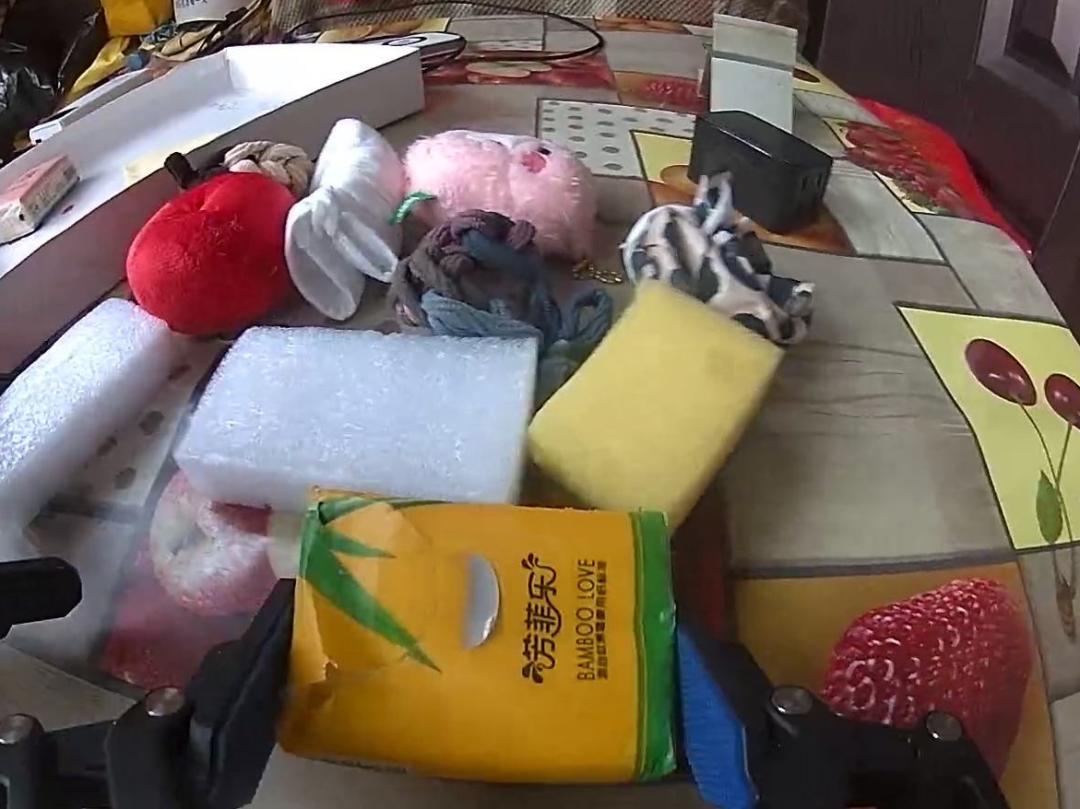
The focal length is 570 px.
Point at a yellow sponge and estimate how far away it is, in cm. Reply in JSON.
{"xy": [640, 431], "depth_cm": 11.6}
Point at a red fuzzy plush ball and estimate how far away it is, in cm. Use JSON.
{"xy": [205, 264], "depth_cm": 16.2}
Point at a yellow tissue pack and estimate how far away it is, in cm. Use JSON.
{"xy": [502, 643], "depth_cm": 9.0}
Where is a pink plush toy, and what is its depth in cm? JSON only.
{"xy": [532, 181], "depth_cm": 17.4}
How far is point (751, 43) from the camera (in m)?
0.257
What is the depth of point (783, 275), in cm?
19.9
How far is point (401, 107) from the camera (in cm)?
30.1
